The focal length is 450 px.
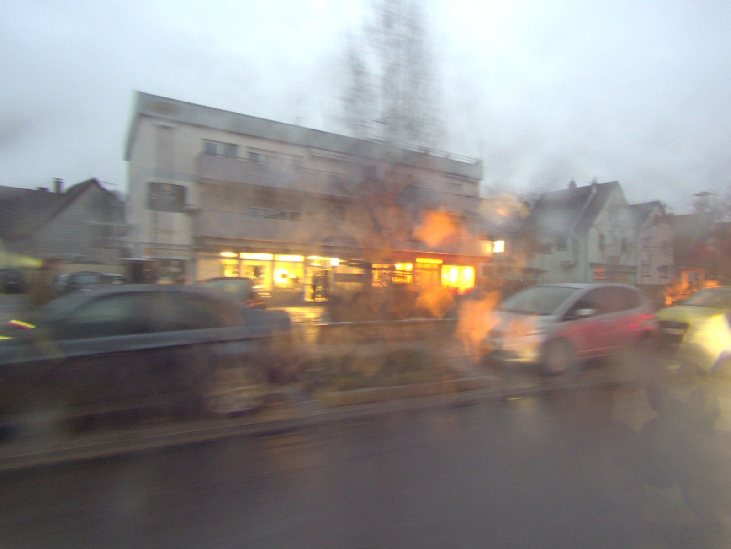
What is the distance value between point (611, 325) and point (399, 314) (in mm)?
4842

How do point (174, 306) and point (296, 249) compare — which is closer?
point (174, 306)

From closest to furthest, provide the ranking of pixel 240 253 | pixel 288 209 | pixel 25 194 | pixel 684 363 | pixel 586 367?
pixel 586 367 → pixel 684 363 → pixel 240 253 → pixel 288 209 → pixel 25 194

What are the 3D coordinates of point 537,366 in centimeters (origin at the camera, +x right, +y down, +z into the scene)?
(286, 147, 749)

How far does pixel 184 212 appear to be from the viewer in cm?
2364

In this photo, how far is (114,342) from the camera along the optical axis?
442 centimetres

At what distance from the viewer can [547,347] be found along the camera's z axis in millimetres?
7329

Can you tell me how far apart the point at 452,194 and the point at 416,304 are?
20.5m

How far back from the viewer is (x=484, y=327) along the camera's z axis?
312 inches

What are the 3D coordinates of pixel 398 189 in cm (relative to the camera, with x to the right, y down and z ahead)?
(52, -131, 721)

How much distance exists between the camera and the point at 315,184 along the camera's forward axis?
25.9 metres

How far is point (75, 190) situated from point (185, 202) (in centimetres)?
1963

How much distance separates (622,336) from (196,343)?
7535 mm

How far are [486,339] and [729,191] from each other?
910 inches

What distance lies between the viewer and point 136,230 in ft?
73.4

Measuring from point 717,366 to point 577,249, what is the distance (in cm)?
3412

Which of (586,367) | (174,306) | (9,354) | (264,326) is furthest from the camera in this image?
(586,367)

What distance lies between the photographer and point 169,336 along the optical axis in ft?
15.4

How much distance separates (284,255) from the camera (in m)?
26.6

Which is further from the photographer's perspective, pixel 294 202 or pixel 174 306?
pixel 294 202

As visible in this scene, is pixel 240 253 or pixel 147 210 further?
pixel 240 253

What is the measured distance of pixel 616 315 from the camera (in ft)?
26.9

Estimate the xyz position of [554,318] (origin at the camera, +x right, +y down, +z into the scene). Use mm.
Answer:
(3216, 714, 7635)
